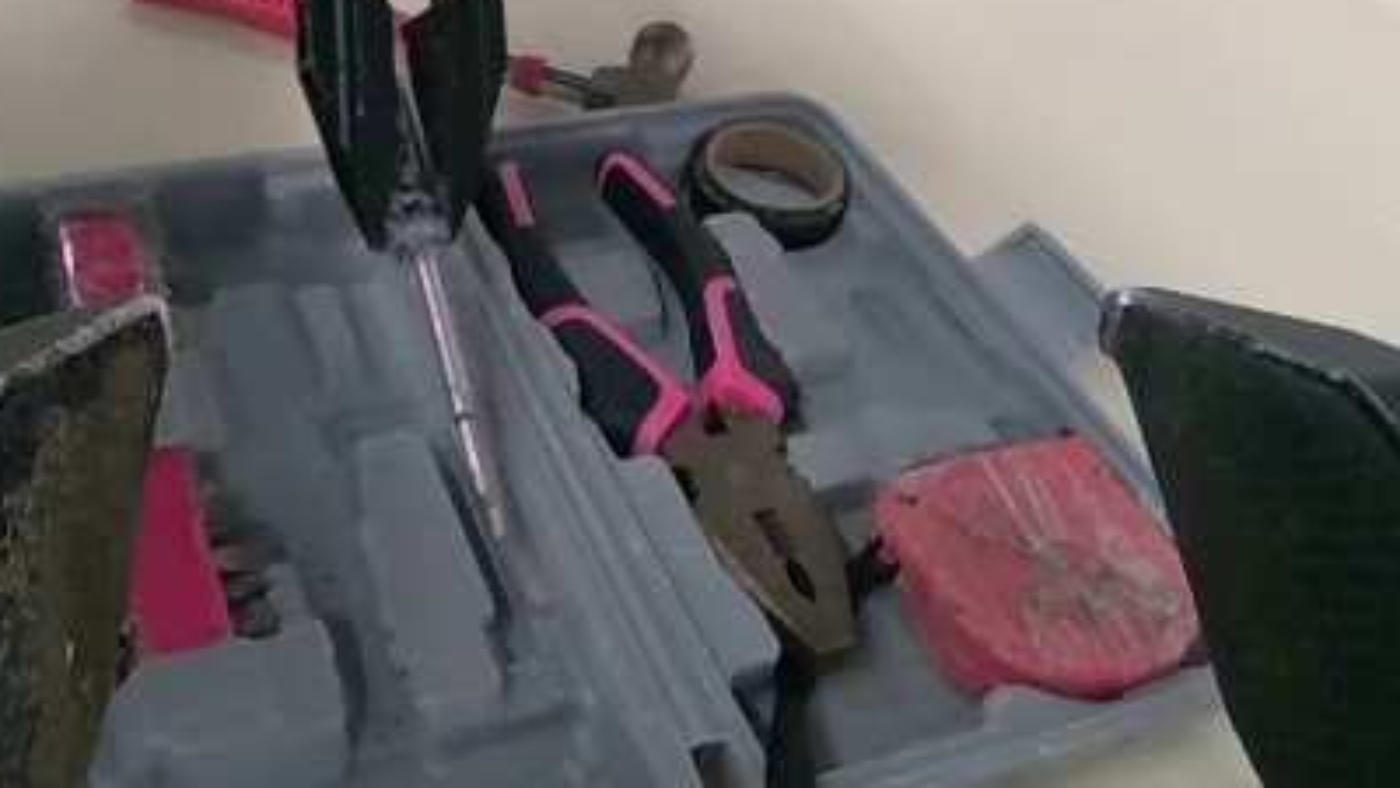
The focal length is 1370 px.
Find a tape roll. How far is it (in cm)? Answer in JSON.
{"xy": [743, 148], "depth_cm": 35.9}
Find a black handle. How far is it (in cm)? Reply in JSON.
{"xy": [743, 376], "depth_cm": 29.3}
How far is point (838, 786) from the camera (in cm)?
22.6
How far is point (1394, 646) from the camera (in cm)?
6.9
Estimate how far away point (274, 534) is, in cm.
26.0
